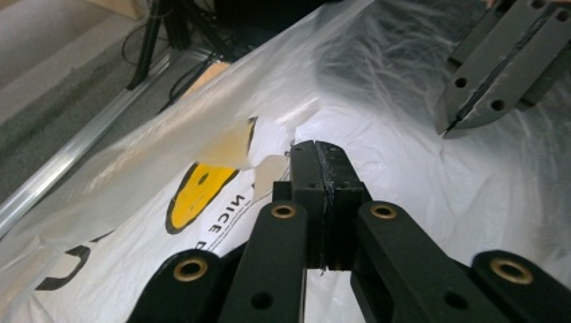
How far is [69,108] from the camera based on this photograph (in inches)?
50.03

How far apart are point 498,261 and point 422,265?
1.8 centimetres

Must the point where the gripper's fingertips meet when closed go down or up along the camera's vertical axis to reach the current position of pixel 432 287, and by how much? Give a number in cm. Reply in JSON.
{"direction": "down", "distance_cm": 2.0}

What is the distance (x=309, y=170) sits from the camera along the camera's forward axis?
9.5cm

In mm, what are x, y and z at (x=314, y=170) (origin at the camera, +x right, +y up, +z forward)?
(9, -3, 95)

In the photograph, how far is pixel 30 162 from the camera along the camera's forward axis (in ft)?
3.672

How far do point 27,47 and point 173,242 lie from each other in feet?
5.605

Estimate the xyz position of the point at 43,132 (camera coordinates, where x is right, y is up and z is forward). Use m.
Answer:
(-0.996, 0.121, 1.193)

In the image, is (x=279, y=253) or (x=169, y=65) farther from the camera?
(x=169, y=65)

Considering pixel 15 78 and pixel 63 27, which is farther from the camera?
pixel 63 27

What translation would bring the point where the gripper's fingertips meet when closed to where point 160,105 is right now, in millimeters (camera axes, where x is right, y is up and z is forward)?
(-582, 260, 1225)

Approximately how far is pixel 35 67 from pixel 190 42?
723mm

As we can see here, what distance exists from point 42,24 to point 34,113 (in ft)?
2.013

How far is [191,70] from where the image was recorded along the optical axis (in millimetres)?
1462

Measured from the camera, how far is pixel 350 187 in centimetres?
8.2

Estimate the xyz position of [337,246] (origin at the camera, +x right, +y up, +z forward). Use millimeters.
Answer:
(15, -25, 86)

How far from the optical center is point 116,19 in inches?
63.26

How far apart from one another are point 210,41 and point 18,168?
3.139 ft

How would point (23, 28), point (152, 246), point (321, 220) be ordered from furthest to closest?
point (23, 28) → point (152, 246) → point (321, 220)

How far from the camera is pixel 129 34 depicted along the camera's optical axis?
1546mm

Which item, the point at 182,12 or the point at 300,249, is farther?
the point at 182,12

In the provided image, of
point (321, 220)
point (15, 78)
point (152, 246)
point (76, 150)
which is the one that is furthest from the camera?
point (15, 78)

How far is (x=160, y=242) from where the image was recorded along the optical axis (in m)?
0.343

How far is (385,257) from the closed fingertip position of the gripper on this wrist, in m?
0.056

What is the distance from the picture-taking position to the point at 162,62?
1469 millimetres

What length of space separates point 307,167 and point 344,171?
0.012 metres

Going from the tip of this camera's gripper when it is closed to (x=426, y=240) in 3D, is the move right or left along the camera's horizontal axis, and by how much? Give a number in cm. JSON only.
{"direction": "right", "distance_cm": 2.1}
